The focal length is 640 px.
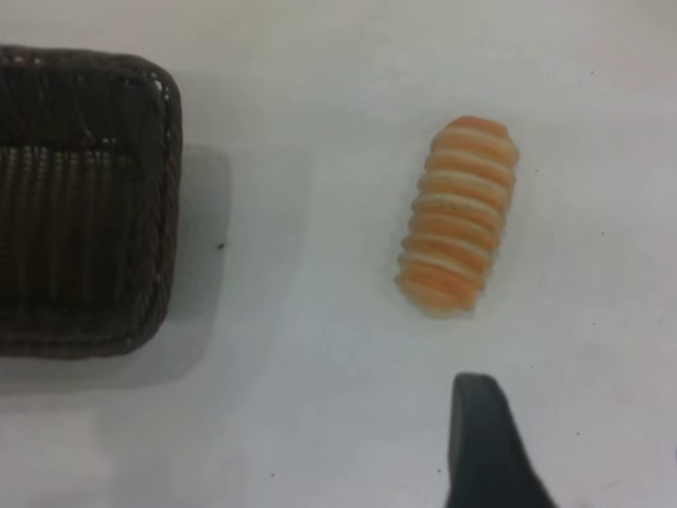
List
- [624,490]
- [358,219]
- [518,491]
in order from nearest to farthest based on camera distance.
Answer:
[518,491], [624,490], [358,219]

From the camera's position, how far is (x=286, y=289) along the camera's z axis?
0.463 m

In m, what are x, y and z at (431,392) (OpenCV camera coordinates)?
(0.063, 0.086, 0.416)

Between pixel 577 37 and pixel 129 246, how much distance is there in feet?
1.248

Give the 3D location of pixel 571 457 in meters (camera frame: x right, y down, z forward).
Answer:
(0.142, 0.118, 0.387)

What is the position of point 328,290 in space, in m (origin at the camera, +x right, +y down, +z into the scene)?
(-0.004, 0.022, 0.457)

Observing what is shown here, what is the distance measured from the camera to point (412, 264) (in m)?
0.413

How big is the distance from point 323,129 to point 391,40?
10.1cm

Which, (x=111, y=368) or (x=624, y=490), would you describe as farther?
(x=111, y=368)

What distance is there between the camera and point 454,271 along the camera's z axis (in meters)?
0.402

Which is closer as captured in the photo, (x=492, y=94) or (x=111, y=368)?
(x=111, y=368)

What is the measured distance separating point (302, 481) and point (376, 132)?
0.264m

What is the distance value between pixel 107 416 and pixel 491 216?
11.51 inches

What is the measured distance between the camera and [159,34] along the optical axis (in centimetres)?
58.6

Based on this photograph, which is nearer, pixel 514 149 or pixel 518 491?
pixel 518 491

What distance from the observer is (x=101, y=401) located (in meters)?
0.450

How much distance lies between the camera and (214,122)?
0.535 meters

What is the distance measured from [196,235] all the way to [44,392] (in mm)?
153

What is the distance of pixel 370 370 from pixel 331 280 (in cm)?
7.2

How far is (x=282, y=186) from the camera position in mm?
499

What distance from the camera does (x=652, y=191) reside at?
44.8 centimetres

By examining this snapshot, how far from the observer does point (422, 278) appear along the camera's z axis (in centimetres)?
40.6

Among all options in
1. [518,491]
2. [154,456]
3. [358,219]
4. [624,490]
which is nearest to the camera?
[518,491]
